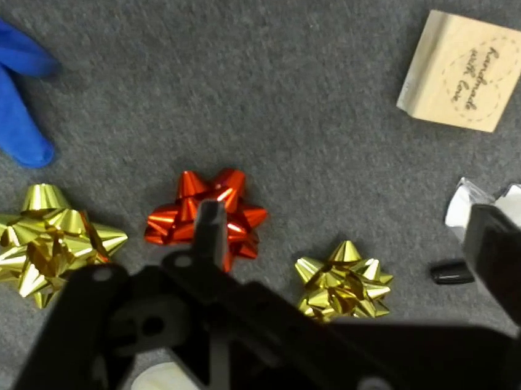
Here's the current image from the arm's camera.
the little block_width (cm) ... 5.4
